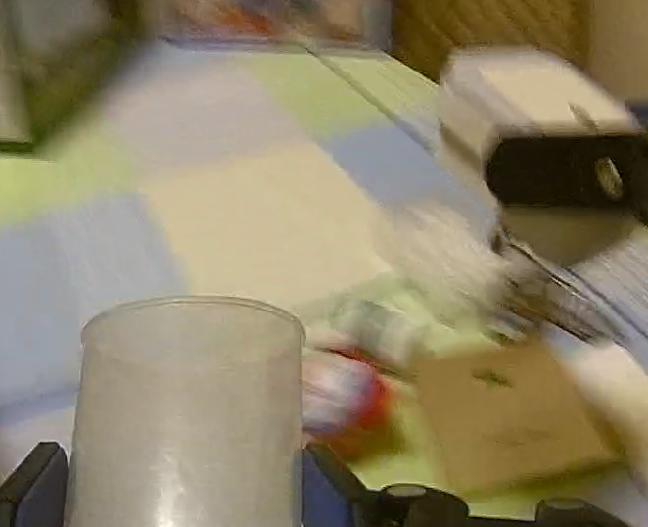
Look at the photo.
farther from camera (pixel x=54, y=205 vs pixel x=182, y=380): Pixel x=54, y=205
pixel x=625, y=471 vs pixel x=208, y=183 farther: Pixel x=208, y=183
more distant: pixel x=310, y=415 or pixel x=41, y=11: Pixel x=41, y=11
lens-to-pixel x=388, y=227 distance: 45.2 cm
